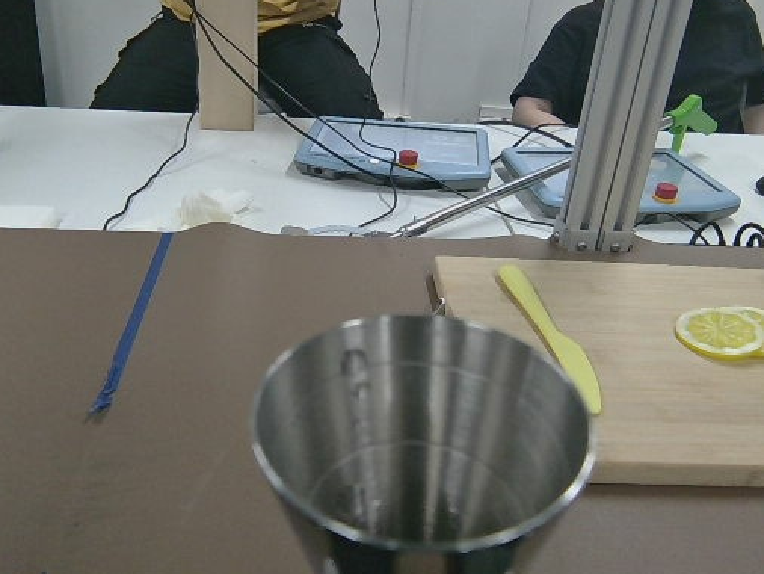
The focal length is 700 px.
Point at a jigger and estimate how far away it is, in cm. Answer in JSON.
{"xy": [422, 464], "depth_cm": 22.9}
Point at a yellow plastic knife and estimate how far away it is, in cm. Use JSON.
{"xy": [566, 351], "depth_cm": 48.1}
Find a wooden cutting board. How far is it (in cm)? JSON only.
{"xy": [687, 417], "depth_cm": 43.4}
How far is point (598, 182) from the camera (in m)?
0.621
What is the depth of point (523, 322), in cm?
51.6
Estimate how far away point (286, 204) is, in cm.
96.7
